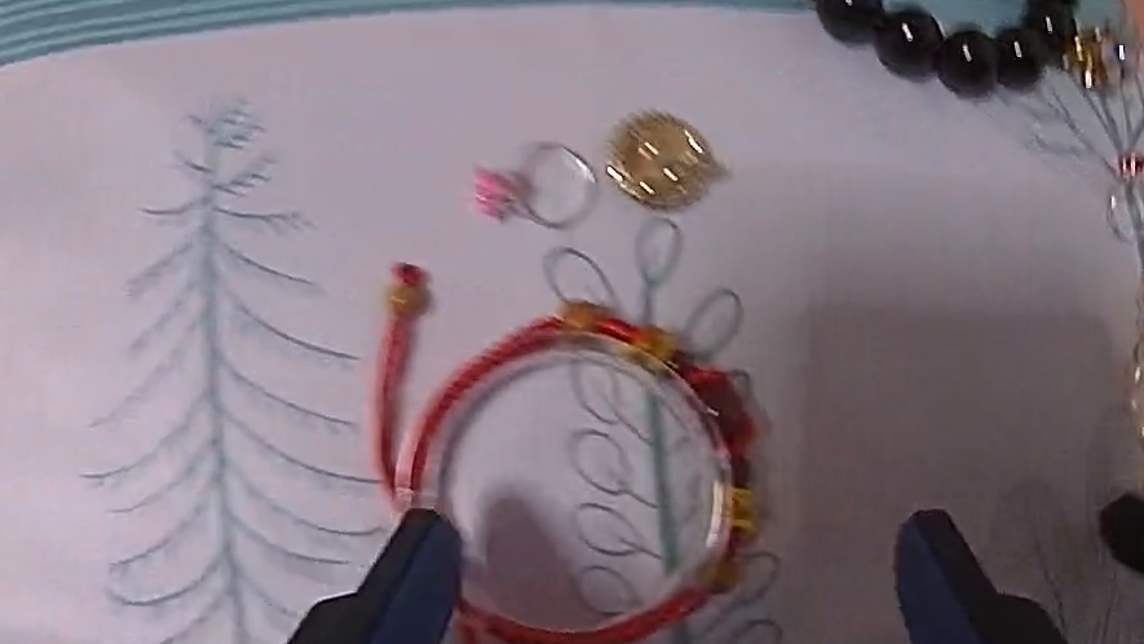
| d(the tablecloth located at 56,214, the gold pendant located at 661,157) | 13.1 cm |
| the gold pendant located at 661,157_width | 2.2 cm |
